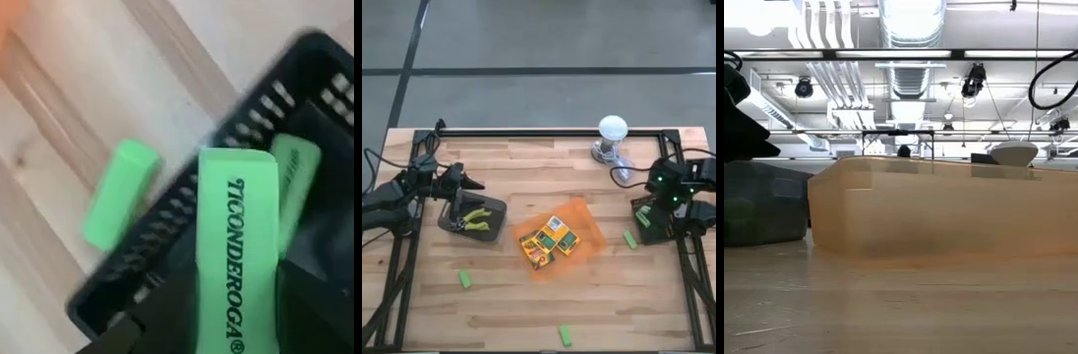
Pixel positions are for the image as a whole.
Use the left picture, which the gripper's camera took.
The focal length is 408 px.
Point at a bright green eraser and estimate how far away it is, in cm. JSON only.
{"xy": [236, 242], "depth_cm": 10.1}
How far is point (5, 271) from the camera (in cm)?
25.3
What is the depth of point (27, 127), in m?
0.231
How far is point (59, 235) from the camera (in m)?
0.240
